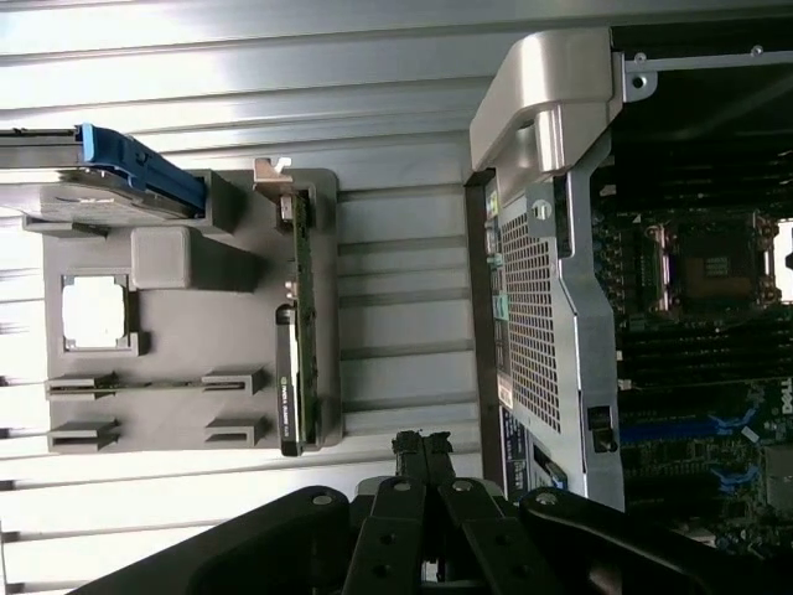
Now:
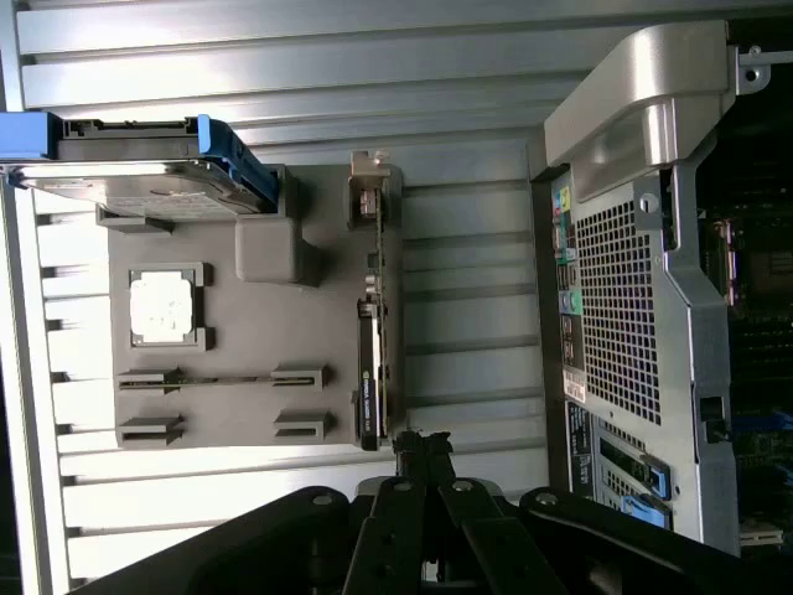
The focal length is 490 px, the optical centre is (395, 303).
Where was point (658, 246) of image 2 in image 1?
[553, 253]
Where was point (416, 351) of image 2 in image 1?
[354, 355]
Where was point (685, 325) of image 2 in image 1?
[573, 333]
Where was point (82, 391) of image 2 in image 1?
[22, 395]
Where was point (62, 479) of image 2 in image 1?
[2, 483]
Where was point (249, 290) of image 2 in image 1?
[183, 295]
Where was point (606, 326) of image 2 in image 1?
[524, 332]
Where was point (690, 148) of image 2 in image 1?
[578, 154]
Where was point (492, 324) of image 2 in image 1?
[428, 328]
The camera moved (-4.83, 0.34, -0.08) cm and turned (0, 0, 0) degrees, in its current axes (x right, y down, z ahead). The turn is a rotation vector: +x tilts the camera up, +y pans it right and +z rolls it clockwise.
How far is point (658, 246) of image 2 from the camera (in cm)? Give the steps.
Same point in image 1: (553, 253)
Lens distortion: small
Corrected for the turn = (553, 253) rotated by (0, 0, 0) degrees = (553, 253)
Disparity in x = 553 − 658 = -105 px
Pixels from centre = 553 − 395 = 158 px
Depth = (focal length × move right − pixels from centre × move ahead) ÷ disparity = (490 × (-4.83) − 158 × (-0.08)) ÷ (-105) = (-2366.7 − (-12.64)) ÷ (-105) = -2354.06 ÷ (-105) = 22.4 cm
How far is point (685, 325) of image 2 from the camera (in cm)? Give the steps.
Same point in image 1: (573, 333)
Lens distortion: small
Corrected for the turn = (573, 333) rotated by (0, 0, 0) degrees = (573, 333)
Disparity in x = 573 − 685 = -112 px
Pixels from centre = 573 − 395 = 178 px
Depth = (focal length × move right − pixels from centre × move ahead) ÷ disparity = (490 × (-4.83) − 178 × (-0.08)) ÷ (-112) = (-2366.7 − (-14.24)) ÷ (-112) = -2352.46 ÷ (-112) = 21.0 cm
